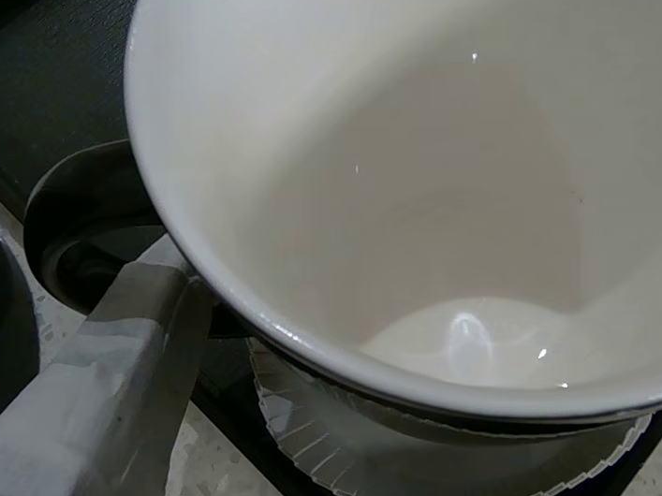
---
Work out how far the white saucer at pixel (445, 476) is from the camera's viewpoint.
133 millimeters
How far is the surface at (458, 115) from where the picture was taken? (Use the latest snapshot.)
131 millimeters
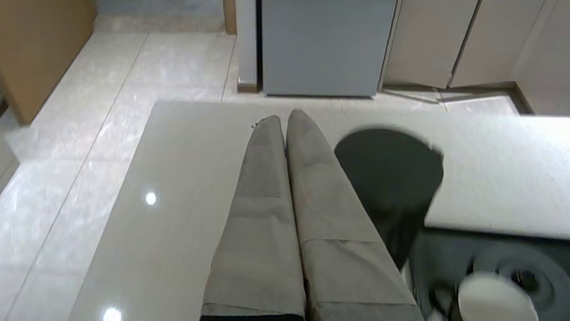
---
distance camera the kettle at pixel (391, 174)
503 millimeters
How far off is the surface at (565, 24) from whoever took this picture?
1892 millimeters
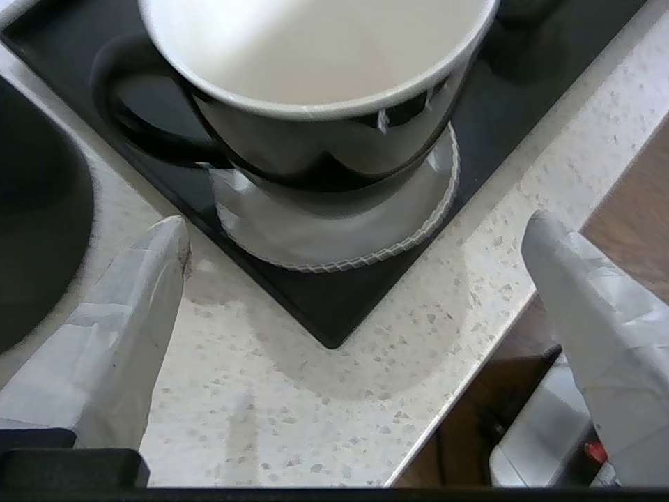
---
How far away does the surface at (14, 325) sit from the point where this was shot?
179 millimeters
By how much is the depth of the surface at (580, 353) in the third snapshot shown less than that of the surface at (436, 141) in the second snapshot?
766 millimeters
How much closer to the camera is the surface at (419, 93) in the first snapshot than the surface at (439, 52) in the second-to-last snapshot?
2009 millimeters
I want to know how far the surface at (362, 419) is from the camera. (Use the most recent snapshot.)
178 millimeters
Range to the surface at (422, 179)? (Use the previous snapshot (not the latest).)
499 millimeters
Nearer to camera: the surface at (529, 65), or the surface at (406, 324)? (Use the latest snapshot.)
the surface at (406, 324)
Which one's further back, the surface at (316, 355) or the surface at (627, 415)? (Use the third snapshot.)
the surface at (316, 355)
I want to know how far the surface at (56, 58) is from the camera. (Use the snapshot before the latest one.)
2155 millimeters
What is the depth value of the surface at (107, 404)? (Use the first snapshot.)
89 millimeters
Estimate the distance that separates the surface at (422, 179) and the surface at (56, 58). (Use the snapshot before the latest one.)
2239 millimeters
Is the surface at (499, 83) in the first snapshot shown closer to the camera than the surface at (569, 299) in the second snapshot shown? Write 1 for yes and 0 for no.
1
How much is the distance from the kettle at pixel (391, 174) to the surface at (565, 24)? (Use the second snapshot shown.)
1850 millimeters
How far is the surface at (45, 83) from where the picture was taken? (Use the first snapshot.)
220 millimeters
